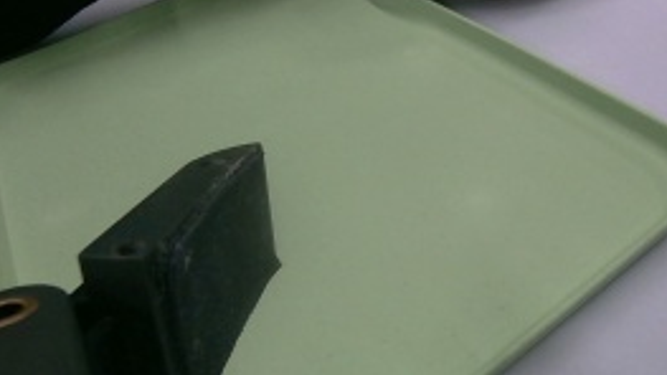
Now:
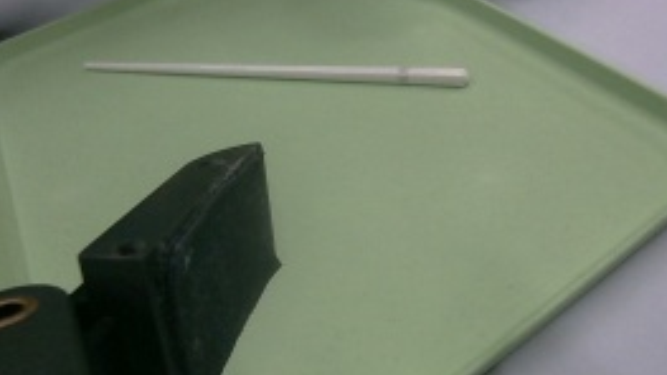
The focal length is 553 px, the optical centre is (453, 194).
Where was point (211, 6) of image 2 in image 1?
[207, 28]
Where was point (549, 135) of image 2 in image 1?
[541, 154]
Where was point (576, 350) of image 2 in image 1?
[571, 367]
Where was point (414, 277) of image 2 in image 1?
[409, 295]
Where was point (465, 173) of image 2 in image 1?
[459, 192]
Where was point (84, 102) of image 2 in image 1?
[80, 124]
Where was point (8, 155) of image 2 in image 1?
[3, 177]
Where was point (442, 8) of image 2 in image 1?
[435, 30]
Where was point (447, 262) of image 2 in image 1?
[442, 280]
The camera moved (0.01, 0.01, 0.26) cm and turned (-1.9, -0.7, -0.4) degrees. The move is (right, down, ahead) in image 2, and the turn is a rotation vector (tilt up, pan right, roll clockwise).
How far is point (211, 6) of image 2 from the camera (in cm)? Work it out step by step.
Same point in image 1: (207, 28)
Lens distortion: small
Corrected for the turn = (207, 28) rotated by (1.9, 0.7, 0.4) degrees = (214, 7)
Disparity in x = 214 - 211 = 3 px, too small to triangulate
Depth ≈ 38.0 cm
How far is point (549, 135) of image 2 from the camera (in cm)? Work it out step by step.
Same point in image 1: (541, 154)
Lens distortion: small
Corrected for the turn = (541, 154) rotated by (1.9, 0.7, 0.4) degrees = (549, 136)
Disparity in y = 136 - 135 = 1 px, too small to triangulate
Depth ≈ 24.8 cm
